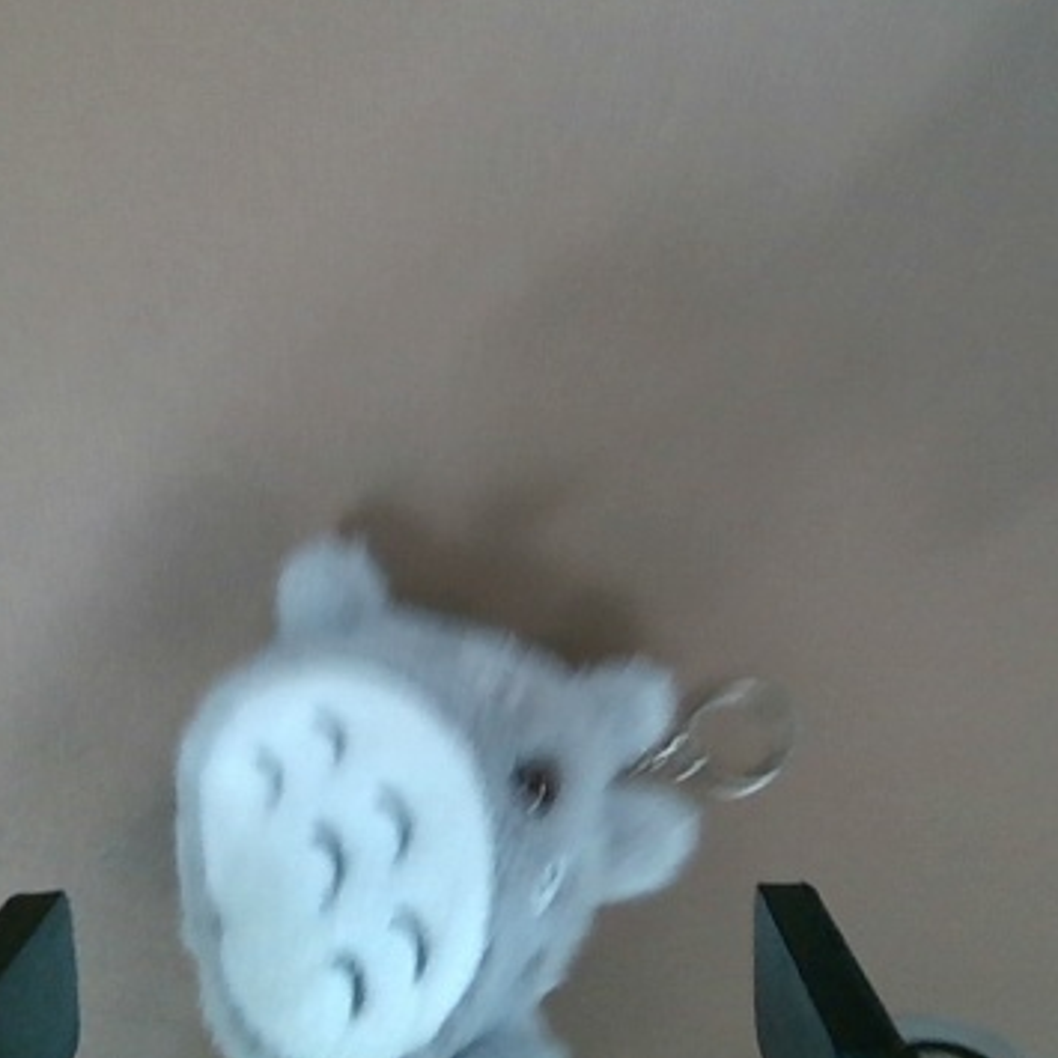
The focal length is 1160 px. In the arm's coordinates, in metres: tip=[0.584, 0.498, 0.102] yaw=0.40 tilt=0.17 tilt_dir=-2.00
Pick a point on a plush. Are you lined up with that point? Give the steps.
Plush: pixel (415, 803)
Going straight down, the gripper lands at: (446, 807)
Offset right in the image ≈ -0.005 m
Offset up in the image ≈ 0.000 m
Image right, in the arm's axes = (cos(yaw), sin(yaw)) = (cos(0.40), sin(0.40)) = (0.921, 0.389)
Image up, in the arm's axes = (-sin(yaw), cos(yaw)) = (-0.389, 0.921)
Move = offset right × image right + offset up × image up = -0.005 × (0.921, 0.389) + 0.000 × (-0.389, 0.921) = (-0.005, -0.002) m
New position = tip + move = (0.584, 0.498) + (-0.005, -0.002) = (0.579, 0.496) m
Distance to move = √((-0.005)² + (-0.002)²) = 0.005 m
Lined up (within 0.02 m)? 0.005 < 0.02, so yes
